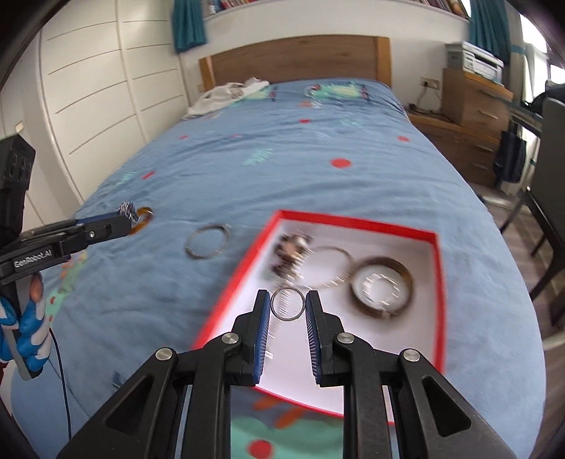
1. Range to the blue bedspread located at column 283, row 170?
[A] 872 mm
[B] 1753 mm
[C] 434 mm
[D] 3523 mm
C
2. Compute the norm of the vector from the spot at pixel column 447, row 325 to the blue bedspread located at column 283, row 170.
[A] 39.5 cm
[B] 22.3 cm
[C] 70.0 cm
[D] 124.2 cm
A
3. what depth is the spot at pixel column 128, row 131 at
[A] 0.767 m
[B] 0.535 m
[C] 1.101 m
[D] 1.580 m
C
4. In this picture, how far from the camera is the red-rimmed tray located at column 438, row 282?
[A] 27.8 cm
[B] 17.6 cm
B
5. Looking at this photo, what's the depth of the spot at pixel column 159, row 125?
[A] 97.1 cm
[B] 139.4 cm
B
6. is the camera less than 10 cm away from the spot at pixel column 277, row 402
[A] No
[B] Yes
A
